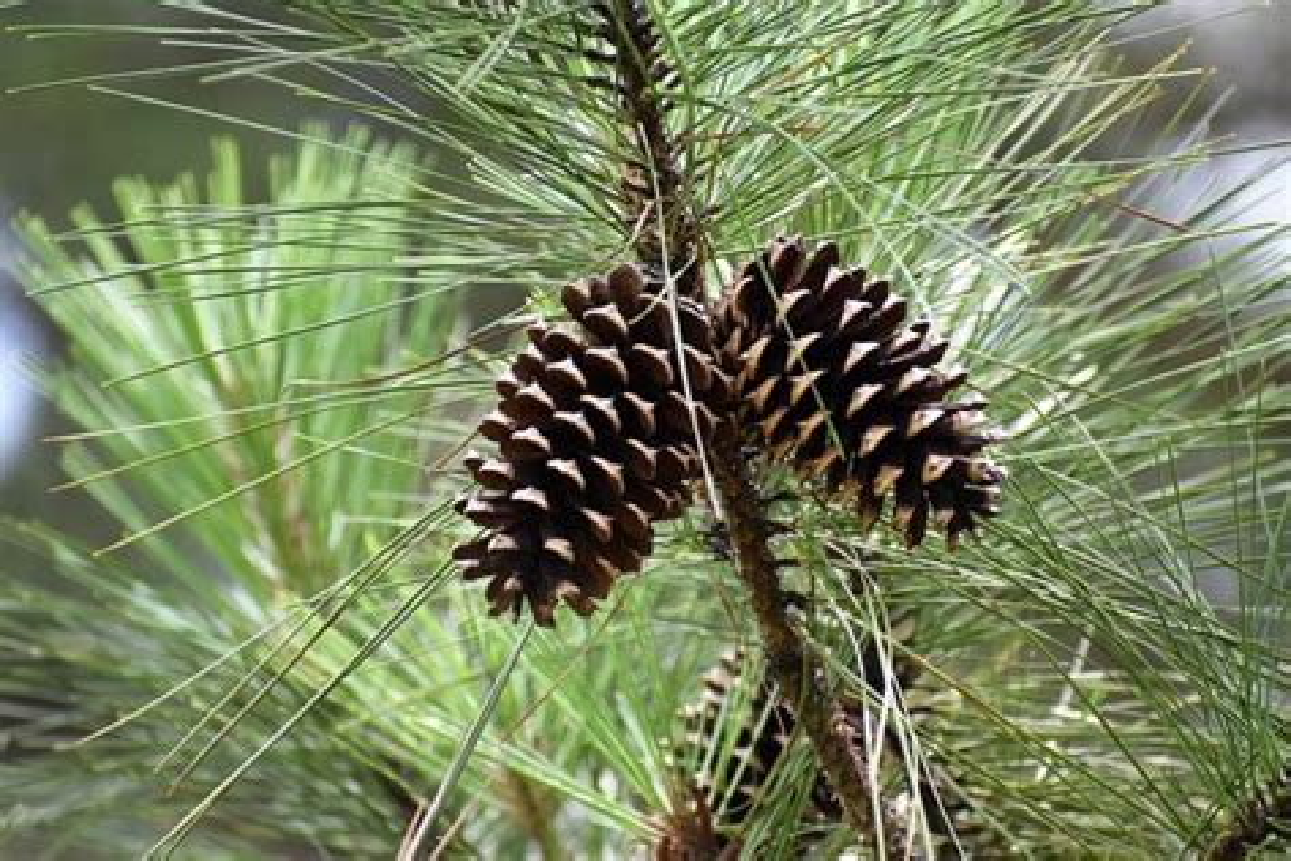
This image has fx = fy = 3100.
Check the length of the pine cone located at (592, 445).
Answer: That's around 100 mm.
I'd like to know the width of the pine cone located at (592, 445).
Answer: 61 mm, roughly.
